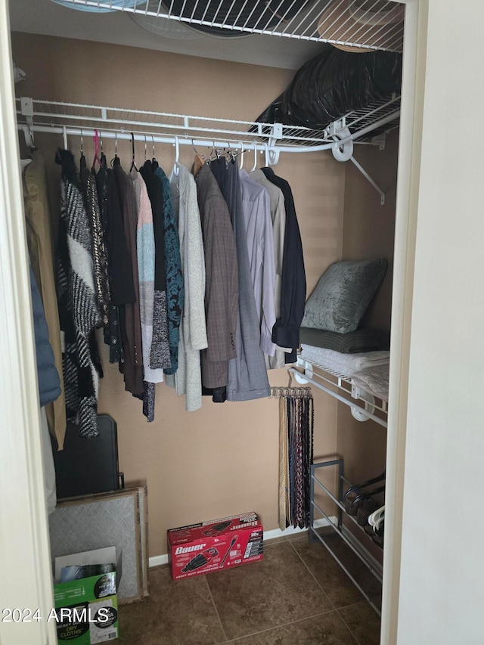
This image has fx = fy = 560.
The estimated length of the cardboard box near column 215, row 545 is 0.42 m.
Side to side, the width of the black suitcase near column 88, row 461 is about 0.37 m.
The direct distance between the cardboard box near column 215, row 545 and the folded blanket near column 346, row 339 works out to 1.05 m.
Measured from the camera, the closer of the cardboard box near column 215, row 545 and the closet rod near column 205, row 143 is the closet rod.
